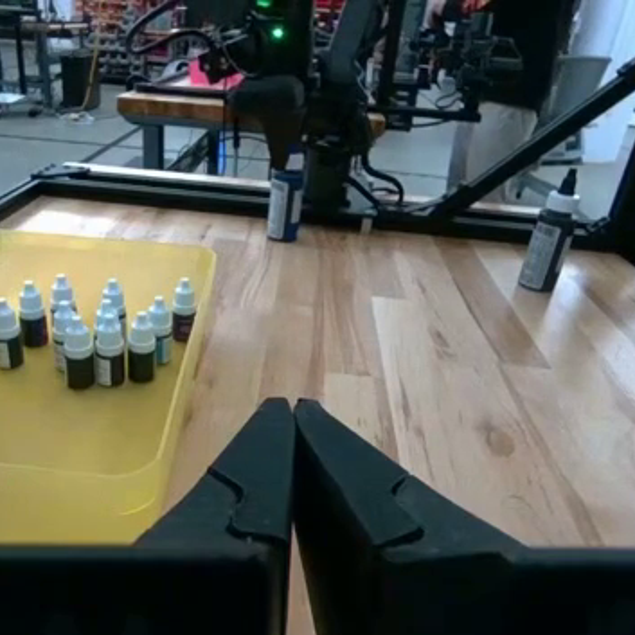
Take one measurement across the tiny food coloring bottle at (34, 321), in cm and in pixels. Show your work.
Physical size ≈ 4.6 cm
Edges: (34, 283), (34, 346)
Size in pixels = 346 − 283 = 63 px
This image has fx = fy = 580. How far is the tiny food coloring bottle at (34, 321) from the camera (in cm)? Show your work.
Depth = focal length × physical size / size in pixels = 580 × 4.6 / 63 = 42.3 cm
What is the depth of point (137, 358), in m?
0.383
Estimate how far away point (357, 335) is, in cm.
47.2
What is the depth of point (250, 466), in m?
0.076
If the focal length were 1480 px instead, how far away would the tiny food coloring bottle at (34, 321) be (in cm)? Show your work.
Depth = focal length × physical size / size in pixels = 1480 × 4.6 / 63 = 108.1 cm
